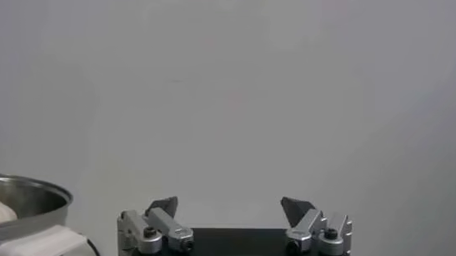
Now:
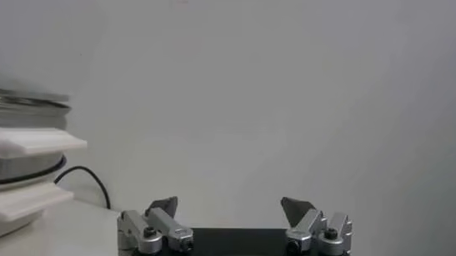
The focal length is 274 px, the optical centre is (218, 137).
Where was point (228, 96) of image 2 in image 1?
[216, 165]
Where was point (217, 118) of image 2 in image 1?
[205, 186]
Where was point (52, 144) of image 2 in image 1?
[57, 249]
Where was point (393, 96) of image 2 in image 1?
[362, 167]
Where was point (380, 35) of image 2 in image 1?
[348, 113]
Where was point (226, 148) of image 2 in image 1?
[214, 213]
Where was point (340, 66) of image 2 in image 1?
[315, 139]
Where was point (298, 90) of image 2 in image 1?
[279, 161]
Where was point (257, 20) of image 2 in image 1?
[239, 98]
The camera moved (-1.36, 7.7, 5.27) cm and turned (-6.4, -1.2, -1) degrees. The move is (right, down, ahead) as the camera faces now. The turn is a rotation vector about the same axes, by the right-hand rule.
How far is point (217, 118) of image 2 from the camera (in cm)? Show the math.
In image 1: (205, 186)
Lens distortion: small
With the camera's turn undone = (205, 186) rotated by (6.4, 1.2, 1) degrees = (210, 155)
Parallax in y = 155 - 118 = 37 px
Pixels from centre = 155 - 137 = 18 px
Depth = (focal length × move down - pixels from centre × move ahead) / parallax = (274 × 7.7 - 18 × 5.27) / 37 = (2109.8 - 94.86) / 37 = 2014.94 / 37 = 54.5 cm
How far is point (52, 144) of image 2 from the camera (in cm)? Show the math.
In image 1: (57, 249)
Lens distortion: small
With the camera's turn undone = (57, 249) rotated by (6.4, 1.2, 1) degrees = (69, 211)
Parallax in y = 211 - 144 = 67 px
Pixels from centre = 211 - 137 = 74 px
Depth = (focal length × move down - pixels from centre × move ahead) / parallax = (274 × 7.7 - 74 × 5.27) / 67 = (2109.8 - 389.98) / 67 = 1719.82 / 67 = 25.7 cm
